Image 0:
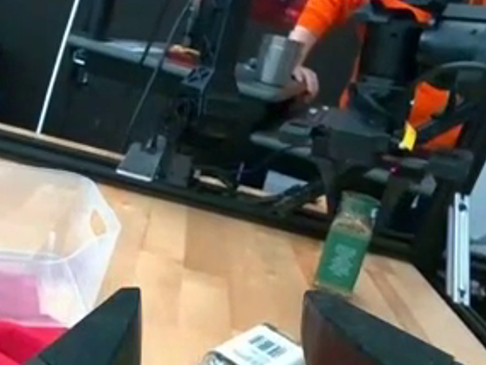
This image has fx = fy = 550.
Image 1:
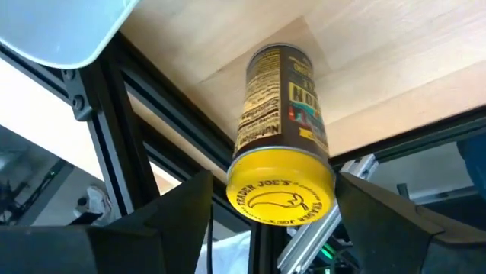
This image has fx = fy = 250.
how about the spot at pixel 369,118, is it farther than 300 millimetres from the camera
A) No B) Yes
A
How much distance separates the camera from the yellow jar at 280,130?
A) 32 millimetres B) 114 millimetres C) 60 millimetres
B
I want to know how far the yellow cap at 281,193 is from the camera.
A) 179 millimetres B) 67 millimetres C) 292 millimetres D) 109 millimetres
D
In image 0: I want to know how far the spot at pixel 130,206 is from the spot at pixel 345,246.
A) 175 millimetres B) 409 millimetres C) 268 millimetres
C
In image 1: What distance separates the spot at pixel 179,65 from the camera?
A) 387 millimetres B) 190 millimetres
B
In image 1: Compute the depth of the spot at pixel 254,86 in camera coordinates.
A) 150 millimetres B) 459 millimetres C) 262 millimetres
A
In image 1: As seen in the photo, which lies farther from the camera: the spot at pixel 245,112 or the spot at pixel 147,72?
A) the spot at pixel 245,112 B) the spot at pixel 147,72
B
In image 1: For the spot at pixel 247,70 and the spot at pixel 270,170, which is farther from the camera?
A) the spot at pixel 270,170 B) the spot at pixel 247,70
B
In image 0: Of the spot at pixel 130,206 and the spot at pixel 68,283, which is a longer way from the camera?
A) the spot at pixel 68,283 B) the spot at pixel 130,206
B
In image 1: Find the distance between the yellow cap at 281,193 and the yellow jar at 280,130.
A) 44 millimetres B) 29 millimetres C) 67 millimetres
B
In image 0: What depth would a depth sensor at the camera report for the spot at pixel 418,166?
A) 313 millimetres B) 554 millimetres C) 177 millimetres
B
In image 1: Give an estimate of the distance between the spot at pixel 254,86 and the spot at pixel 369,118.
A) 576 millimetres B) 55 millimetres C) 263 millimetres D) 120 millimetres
D
